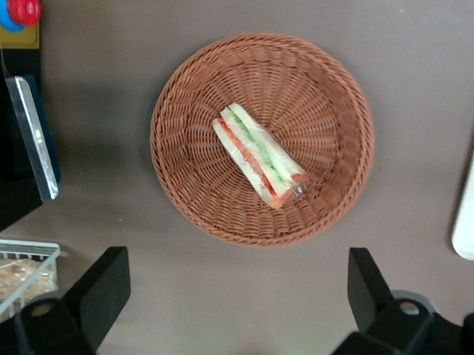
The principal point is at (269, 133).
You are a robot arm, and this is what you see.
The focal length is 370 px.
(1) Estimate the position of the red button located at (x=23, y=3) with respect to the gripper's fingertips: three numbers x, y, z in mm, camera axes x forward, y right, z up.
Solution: (273, -277, 205)
